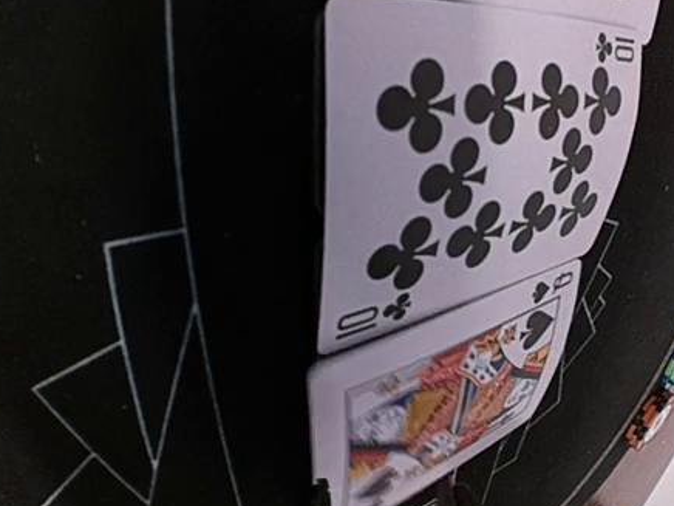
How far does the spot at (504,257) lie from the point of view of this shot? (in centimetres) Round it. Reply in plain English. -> The depth is 11 cm.
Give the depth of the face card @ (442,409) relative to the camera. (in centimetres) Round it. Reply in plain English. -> Roughly 12 cm.
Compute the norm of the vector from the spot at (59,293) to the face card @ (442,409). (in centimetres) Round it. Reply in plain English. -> Estimated: 9 cm.
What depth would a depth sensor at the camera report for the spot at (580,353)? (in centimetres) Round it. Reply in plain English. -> It's about 16 cm away.
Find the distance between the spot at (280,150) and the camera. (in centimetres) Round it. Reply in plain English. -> It's about 7 cm away.
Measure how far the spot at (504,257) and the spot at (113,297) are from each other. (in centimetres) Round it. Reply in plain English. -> approx 8 cm
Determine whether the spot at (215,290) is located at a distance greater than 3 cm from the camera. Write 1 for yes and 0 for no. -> 1
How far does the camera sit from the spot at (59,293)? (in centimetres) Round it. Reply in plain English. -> Approximately 6 cm.
